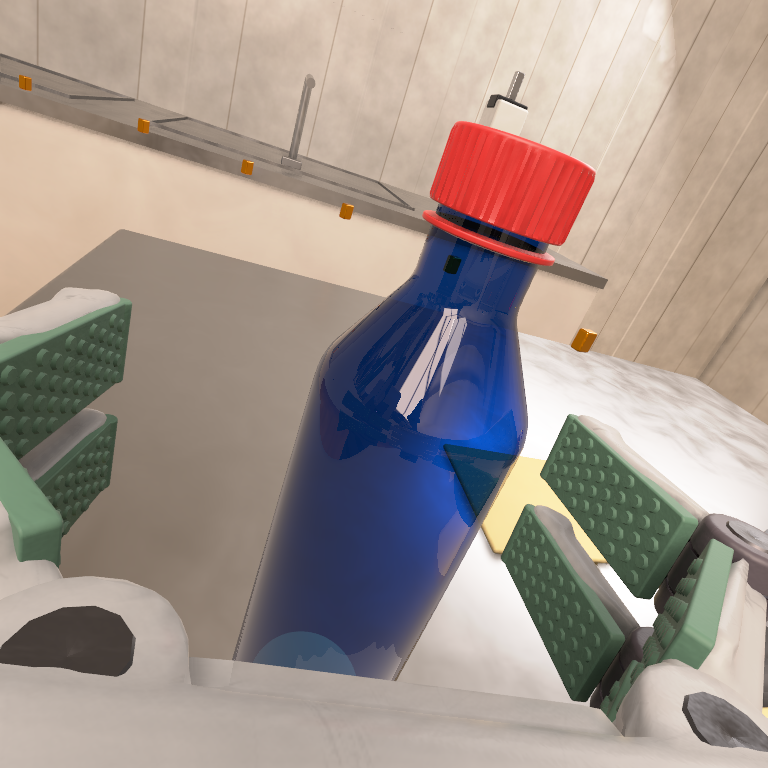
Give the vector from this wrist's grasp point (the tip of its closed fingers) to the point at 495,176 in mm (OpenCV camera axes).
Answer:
(35, -62, -24)

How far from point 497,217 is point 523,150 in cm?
1.4

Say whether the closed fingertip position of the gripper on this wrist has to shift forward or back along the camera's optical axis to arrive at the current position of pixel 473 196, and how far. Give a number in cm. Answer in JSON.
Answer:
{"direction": "back", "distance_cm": 2.1}

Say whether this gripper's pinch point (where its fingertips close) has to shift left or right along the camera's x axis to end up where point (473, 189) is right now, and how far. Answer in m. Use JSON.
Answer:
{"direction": "right", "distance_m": 0.031}

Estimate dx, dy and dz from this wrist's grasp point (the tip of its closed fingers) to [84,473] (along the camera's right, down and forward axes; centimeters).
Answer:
(-5.5, 0.3, -2.2)

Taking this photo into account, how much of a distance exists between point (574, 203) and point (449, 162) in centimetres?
3.0

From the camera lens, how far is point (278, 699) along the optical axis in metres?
0.03

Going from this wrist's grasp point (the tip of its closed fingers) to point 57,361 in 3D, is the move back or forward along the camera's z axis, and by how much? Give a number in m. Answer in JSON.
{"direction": "back", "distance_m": 0.046}

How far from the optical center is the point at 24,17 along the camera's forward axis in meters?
2.01

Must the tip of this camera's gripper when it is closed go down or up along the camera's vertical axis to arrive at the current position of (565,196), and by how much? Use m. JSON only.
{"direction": "up", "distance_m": 0.058}

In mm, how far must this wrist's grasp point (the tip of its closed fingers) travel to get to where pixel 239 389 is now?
293

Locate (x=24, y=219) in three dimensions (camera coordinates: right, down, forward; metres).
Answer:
(-1.036, -0.474, 1.376)

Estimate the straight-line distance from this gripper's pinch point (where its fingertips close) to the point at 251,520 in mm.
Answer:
178

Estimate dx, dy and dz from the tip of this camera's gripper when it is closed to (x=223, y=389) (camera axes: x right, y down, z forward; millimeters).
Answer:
(-121, -12, 264)

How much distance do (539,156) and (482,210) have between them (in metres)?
0.01

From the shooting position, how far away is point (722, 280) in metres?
3.31

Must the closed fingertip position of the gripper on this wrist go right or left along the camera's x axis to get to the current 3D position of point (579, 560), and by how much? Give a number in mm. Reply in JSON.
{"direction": "right", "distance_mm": 59}

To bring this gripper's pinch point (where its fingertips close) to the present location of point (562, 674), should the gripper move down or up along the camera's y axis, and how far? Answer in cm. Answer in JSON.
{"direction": "down", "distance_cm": 5.0}

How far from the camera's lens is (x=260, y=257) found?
1.55 meters

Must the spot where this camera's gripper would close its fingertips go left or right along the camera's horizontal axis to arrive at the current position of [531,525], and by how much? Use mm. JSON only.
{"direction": "right", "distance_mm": 52}
